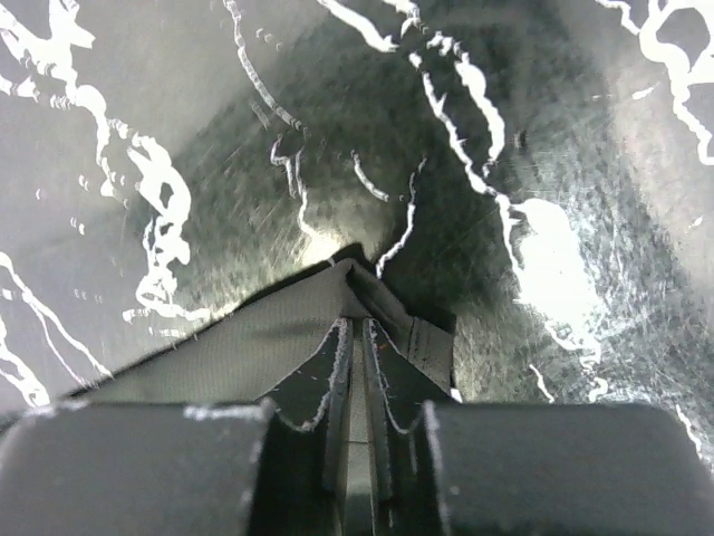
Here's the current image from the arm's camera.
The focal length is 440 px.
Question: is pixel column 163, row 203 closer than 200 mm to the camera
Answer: yep

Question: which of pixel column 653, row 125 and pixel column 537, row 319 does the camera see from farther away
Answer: pixel column 537, row 319

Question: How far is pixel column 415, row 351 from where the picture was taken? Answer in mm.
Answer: 153 mm

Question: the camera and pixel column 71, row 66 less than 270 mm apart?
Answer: yep

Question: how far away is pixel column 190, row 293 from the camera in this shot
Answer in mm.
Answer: 165 mm

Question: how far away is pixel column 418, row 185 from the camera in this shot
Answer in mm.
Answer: 131 mm

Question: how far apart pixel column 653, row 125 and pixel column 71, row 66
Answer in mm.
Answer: 172 mm

